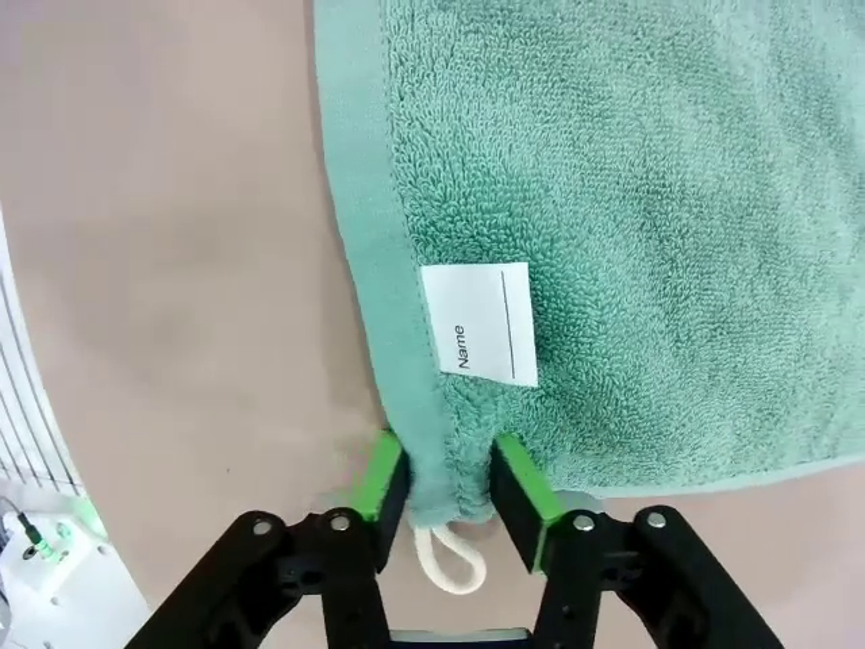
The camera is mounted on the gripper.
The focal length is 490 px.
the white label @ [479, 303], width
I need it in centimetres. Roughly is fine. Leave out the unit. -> 3
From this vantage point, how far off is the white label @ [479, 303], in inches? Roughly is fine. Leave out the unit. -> 5
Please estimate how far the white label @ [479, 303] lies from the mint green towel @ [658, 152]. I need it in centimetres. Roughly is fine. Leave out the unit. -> 6
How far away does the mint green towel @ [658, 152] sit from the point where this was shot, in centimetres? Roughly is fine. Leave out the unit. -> 11
